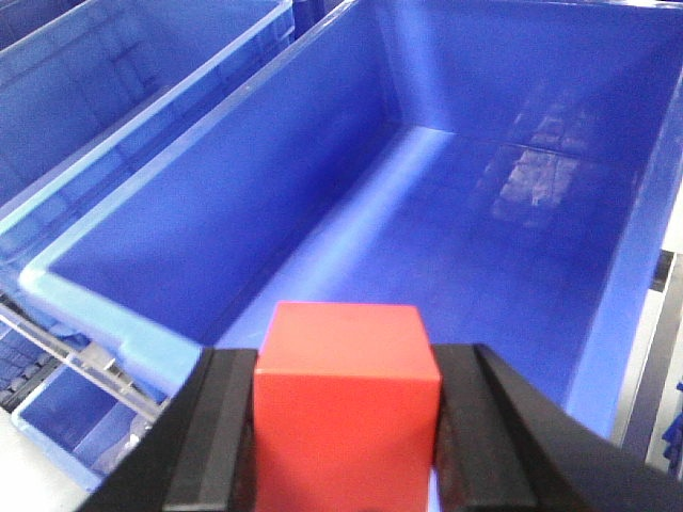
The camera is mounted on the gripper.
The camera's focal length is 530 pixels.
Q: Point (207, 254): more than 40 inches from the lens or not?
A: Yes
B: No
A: B
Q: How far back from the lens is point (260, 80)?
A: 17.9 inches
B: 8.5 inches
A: A
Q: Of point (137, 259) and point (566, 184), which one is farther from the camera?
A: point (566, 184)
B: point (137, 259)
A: A
